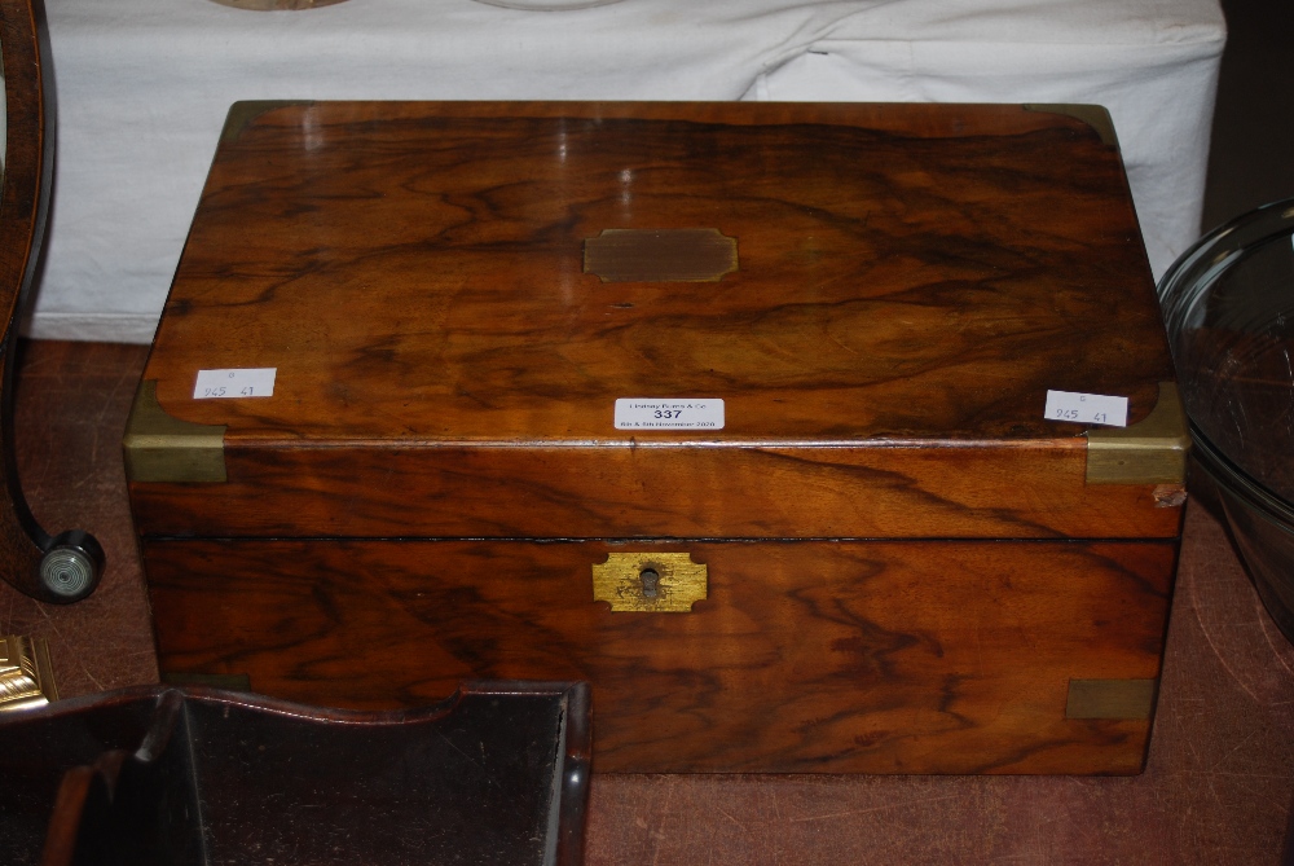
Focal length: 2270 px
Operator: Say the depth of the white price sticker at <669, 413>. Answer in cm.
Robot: around 86.5 cm
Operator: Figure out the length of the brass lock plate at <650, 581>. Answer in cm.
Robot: around 4.5 cm
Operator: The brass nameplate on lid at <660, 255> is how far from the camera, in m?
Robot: around 0.943 m
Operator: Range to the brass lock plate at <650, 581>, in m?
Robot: around 0.889 m
